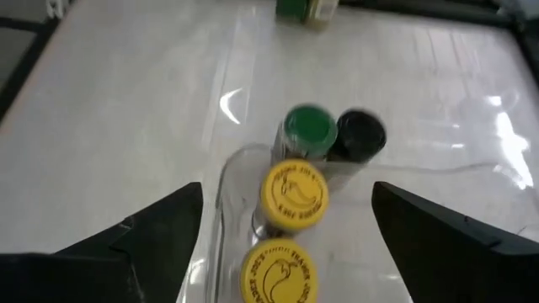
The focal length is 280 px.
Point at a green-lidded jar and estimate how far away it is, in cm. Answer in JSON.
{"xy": [307, 126], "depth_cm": 22.4}
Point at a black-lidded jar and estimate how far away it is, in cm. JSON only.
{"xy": [360, 134], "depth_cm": 23.0}
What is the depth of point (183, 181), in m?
0.303
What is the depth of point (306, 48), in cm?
41.3
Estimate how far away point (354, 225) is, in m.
0.303
